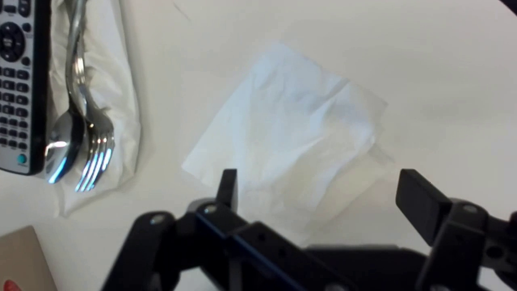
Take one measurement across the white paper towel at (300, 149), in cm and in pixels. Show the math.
Physical size ≈ 11.0 cm
Endpoints: (229, 98), (361, 193)
Size in the image = √((361 − 229)² + (193 − 98)²) = 163 px
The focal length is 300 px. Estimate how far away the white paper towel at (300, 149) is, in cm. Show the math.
Distance from the camera = focal length × physical size ÷ size in the image = 300 × 11.0 ÷ 163 = 20.2 cm
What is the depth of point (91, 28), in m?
0.222
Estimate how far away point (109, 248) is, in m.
0.249
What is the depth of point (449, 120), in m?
0.177
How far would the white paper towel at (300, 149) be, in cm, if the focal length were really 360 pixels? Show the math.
Distance from the camera = focal length × physical size ÷ size in the image = 360 × 11.0 ÷ 163 = 24.3 cm
